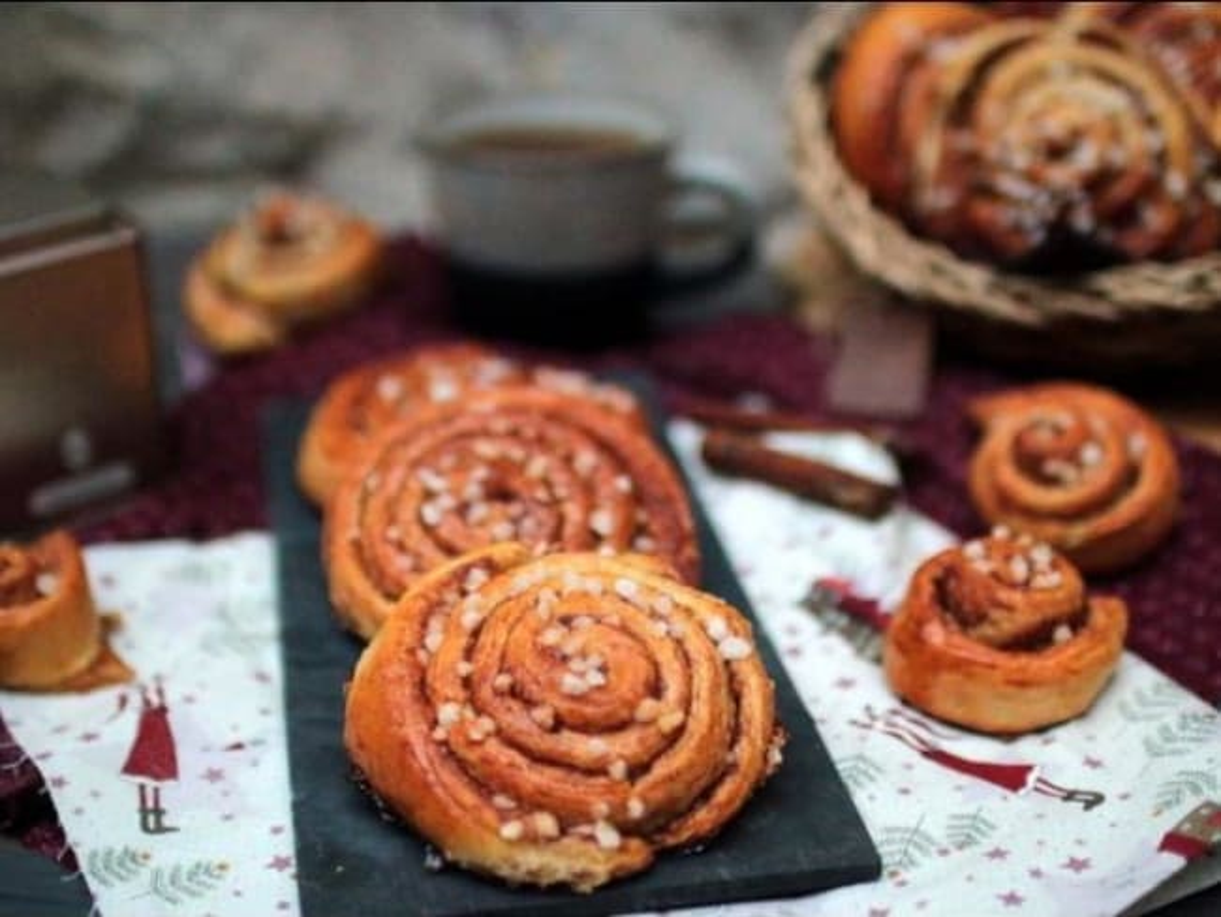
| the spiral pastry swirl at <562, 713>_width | 0.10 m. |
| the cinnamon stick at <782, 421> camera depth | 0.77 m. |
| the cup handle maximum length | 0.05 m. |
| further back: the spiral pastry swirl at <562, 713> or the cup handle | The cup handle. |
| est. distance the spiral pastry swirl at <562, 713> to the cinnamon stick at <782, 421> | 0.20 m. |
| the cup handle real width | 0.03 m. |
